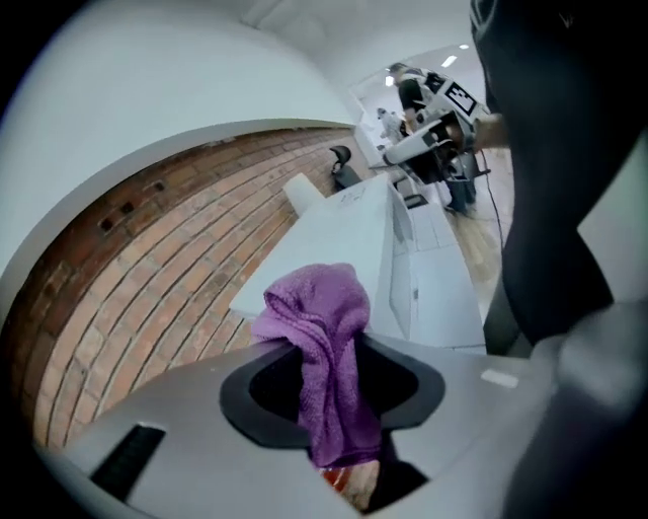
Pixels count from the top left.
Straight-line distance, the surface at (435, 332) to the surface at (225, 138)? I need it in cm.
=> Roughly 97.9 cm in a straight line.
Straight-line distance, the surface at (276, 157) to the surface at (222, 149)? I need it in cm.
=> Roughly 31.5 cm in a straight line.
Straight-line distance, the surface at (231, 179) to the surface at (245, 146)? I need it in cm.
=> Roughly 22.4 cm in a straight line.
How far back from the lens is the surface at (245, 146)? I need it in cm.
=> Roughly 57.3 cm from the viewpoint.
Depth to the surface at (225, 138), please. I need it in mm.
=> The camera is 488 mm from the surface at (225, 138).
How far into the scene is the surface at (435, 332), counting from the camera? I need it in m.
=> About 0.268 m from the camera.
